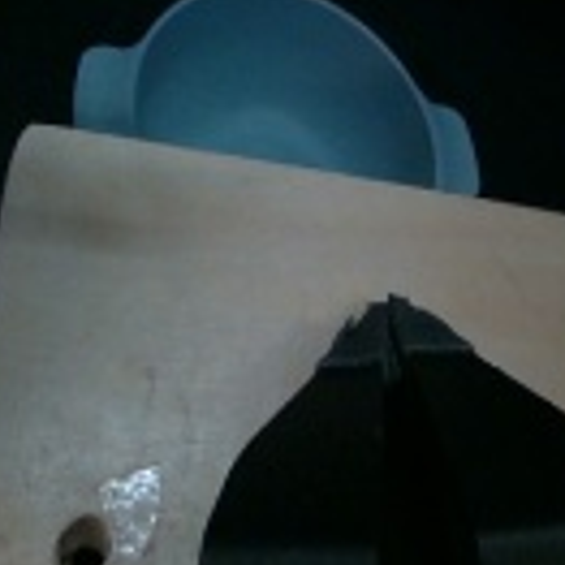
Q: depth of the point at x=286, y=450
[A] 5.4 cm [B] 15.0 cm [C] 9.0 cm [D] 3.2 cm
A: [C] 9.0 cm
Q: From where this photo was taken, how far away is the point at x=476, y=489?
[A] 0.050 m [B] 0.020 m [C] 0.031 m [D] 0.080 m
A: [D] 0.080 m
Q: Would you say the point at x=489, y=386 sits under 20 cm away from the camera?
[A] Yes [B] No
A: [A] Yes
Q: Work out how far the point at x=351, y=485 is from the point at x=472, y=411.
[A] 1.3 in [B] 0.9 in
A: [B] 0.9 in
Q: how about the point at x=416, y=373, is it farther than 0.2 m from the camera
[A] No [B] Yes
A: [A] No
